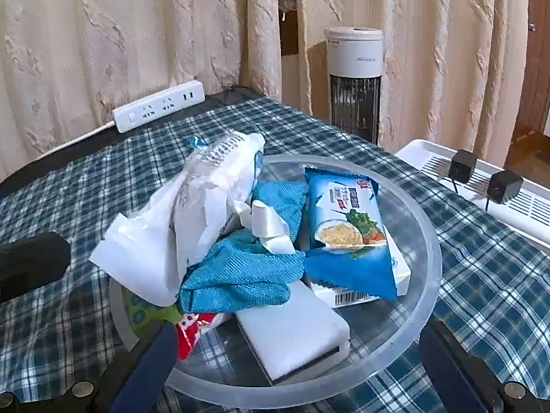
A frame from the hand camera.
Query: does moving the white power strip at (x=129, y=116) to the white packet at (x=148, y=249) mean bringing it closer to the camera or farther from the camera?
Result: Closer
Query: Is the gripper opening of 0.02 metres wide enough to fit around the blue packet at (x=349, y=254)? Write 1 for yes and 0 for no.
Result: 0
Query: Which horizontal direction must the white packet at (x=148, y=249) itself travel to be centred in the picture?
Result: Right
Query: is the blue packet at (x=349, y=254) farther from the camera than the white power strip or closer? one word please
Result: Closer
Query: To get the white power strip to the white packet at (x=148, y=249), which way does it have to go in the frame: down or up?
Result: Down
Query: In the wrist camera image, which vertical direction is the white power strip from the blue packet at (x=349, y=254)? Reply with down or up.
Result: Up
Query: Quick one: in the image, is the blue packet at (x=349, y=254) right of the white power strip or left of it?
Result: Right
